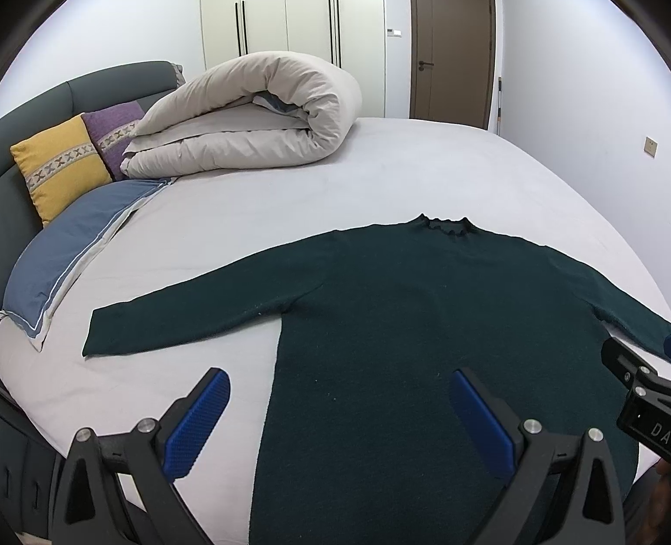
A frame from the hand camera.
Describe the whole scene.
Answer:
A dark green long-sleeved top is spread out on a bed with a white sheet, and gripper jaws with blue pads reach in from the bottom of the picture. A rolled beige duvet, yellow and purple cushions and a blue pillow are near the dark headboard. White cabinets and a closed brown door are in the background.
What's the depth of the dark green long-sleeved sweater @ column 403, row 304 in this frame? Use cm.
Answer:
30.2
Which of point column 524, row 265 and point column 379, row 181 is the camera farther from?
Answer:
point column 379, row 181
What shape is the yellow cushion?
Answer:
The yellow cushion is roughly square.
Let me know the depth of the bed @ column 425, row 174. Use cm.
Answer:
64.5
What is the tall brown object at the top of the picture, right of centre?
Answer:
A closed door
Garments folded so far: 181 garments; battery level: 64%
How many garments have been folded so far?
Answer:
So far, 181 garments have been folded.
